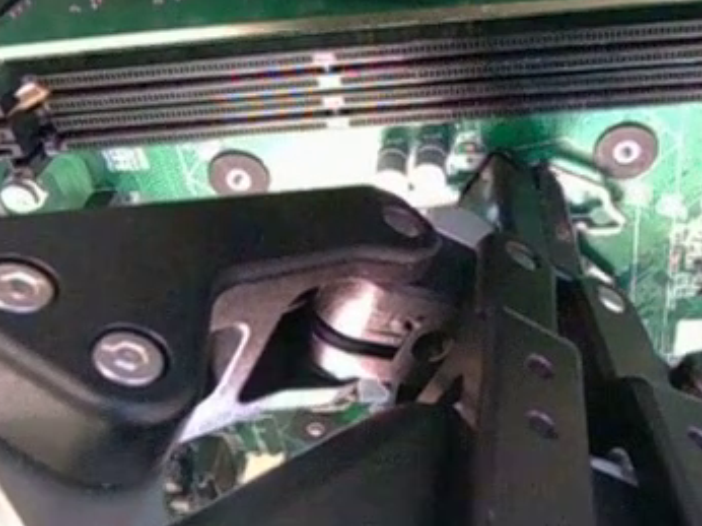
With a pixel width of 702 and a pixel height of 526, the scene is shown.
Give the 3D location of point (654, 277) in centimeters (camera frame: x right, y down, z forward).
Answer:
(6.6, 0.3, 16.8)

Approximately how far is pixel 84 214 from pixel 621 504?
0.217 feet

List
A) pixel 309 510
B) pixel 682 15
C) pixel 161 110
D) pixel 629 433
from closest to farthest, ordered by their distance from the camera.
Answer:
pixel 309 510
pixel 629 433
pixel 682 15
pixel 161 110

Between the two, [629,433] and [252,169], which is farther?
[252,169]

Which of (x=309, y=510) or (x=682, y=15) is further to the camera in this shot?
(x=682, y=15)

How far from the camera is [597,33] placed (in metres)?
0.13

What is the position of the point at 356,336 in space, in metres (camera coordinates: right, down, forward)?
(0.001, 0.010, 0.111)

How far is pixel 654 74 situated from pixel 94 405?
4.12 inches

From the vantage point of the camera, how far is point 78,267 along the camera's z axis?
0.08m

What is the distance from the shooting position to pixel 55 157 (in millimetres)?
166

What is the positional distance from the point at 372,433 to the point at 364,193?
0.04 m

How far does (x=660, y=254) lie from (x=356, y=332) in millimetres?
84

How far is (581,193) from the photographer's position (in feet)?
0.51

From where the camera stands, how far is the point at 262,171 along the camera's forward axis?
6.37 inches

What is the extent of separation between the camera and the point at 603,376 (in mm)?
105

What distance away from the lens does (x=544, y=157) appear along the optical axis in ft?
0.50

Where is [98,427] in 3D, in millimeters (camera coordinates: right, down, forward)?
(-21, 14, 71)

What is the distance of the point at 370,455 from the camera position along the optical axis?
8.1 cm

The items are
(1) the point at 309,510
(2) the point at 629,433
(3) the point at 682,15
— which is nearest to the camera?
(1) the point at 309,510

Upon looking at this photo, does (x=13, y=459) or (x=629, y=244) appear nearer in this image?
(x=13, y=459)

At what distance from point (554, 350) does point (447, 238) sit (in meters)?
0.03

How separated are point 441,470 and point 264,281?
2.9 centimetres

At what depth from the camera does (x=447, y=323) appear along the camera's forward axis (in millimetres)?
111
